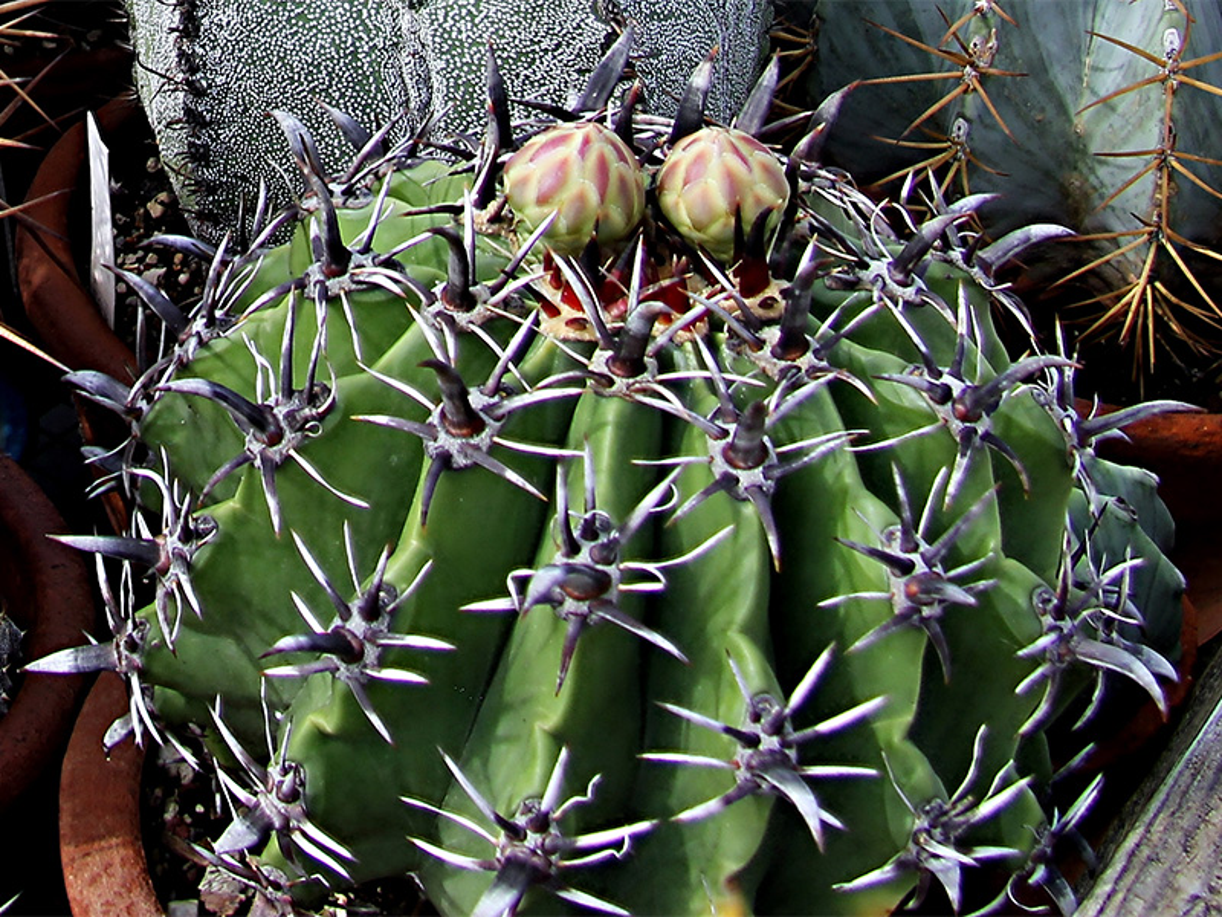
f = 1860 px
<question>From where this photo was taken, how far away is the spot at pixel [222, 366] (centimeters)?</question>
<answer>38 centimeters, roughly.</answer>
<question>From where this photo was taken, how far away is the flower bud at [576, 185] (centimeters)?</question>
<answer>35 centimeters, roughly.</answer>
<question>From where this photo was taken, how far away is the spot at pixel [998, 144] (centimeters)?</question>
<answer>51 centimeters, roughly.</answer>
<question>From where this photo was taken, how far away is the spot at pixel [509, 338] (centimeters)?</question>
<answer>36 centimeters, roughly.</answer>
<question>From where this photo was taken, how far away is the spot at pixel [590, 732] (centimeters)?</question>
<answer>34 centimeters, roughly.</answer>
